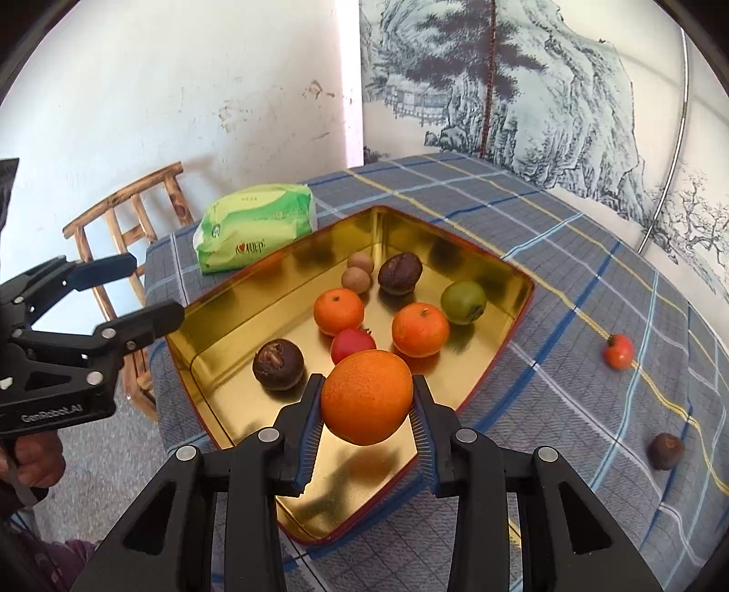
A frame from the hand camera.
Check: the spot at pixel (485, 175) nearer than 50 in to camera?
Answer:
Yes
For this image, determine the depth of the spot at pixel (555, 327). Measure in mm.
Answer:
Roughly 226 mm
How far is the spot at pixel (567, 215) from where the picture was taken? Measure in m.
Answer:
Roughly 0.409 m
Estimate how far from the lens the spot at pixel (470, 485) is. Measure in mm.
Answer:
Roughly 55 mm
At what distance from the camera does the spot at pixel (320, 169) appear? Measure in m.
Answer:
Roughly 1.003 m
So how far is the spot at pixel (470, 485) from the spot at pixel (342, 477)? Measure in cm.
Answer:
Roughly 11.6 cm
